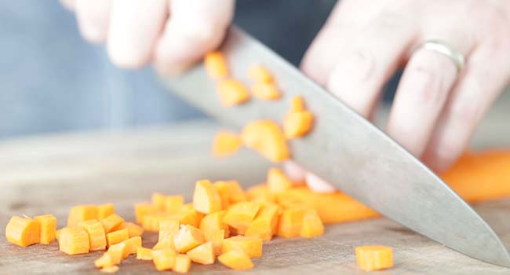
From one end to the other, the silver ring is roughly 2.2 cm.
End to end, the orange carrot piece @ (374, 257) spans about 1.5 cm.
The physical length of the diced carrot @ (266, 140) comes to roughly 2.7 cm.
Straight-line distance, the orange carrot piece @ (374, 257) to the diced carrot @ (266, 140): 11.8 cm.
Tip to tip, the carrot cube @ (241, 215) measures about 1.7 cm.
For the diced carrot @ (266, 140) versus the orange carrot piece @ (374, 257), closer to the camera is the orange carrot piece.
